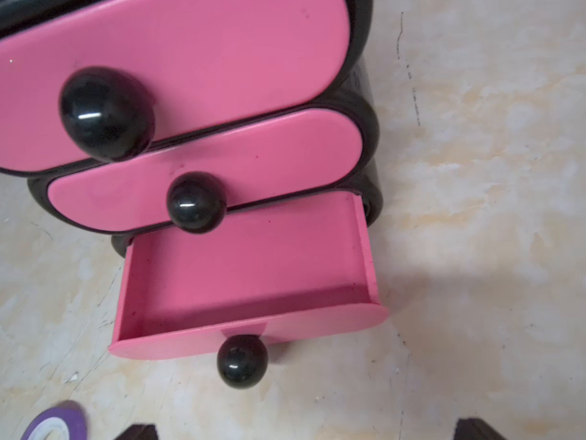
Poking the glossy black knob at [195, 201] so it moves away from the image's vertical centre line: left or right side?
Right
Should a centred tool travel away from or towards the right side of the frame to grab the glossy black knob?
Away from
